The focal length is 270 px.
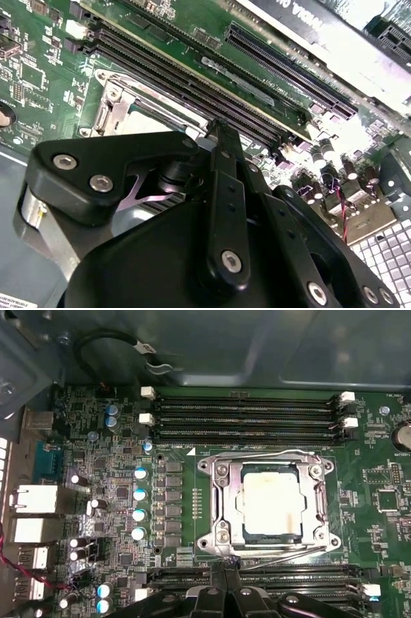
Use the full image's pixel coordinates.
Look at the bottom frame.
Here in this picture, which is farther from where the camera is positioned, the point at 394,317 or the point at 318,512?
the point at 318,512

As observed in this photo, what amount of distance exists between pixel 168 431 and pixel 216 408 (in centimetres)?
4.1

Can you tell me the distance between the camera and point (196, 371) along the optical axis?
0.20 metres

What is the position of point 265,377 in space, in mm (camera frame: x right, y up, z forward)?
(45, 66, 202)

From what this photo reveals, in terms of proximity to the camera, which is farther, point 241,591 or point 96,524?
point 96,524

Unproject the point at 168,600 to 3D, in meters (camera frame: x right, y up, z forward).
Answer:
(-0.014, -0.053, 0.101)

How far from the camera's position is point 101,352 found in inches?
6.69

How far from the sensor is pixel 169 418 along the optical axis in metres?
0.20

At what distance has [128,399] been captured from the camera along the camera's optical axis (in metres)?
0.21

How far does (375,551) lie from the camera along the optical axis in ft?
0.63

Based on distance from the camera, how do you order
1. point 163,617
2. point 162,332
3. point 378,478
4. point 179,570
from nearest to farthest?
point 163,617
point 162,332
point 179,570
point 378,478

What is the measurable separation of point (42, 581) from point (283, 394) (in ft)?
0.68

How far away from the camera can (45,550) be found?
0.546 ft

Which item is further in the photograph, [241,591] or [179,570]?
[179,570]

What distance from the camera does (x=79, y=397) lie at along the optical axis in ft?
0.68

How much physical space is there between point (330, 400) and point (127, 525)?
180 mm

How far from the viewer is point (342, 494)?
0.20 meters

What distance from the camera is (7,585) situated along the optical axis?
0.501ft

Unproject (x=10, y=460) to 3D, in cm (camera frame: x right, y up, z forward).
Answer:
(-11.5, 0.2, 15.7)

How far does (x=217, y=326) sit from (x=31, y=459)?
0.478 feet

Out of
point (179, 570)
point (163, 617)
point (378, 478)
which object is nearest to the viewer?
point (163, 617)

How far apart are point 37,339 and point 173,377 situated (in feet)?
0.30

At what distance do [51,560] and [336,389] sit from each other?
0.807ft
